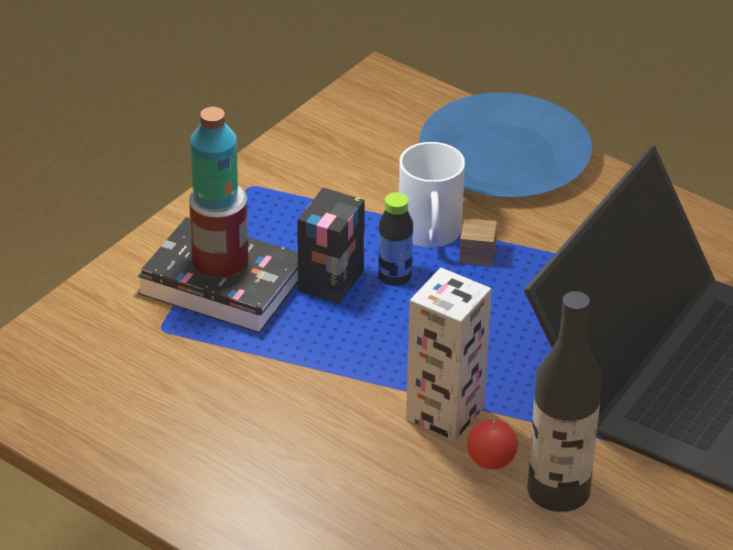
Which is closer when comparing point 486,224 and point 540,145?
point 486,224

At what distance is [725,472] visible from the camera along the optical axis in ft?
9.227

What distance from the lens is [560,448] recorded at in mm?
2709

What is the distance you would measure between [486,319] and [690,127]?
1.812 meters

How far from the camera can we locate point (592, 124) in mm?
4528

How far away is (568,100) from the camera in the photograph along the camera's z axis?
4.587 metres

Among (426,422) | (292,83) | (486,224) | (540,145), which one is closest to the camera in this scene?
(426,422)

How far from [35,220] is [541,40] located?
1133 millimetres

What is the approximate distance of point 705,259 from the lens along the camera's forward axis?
10.091ft

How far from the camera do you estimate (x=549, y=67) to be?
4.672 metres

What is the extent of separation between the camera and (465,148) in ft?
10.875

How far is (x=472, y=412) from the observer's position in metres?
2.880

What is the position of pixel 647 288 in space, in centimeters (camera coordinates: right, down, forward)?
(35.8, 1.7, 297.3)

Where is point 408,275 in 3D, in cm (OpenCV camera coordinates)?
(5.5, 0.1, 308.8)

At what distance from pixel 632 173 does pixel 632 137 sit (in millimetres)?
1539

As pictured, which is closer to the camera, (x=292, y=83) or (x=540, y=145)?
(x=540, y=145)

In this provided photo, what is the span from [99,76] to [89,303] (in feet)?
5.389

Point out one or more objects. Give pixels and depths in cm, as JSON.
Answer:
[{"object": "cube", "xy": [477, 242], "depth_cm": 309.6}, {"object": "mug", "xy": [433, 192], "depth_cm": 308.7}]
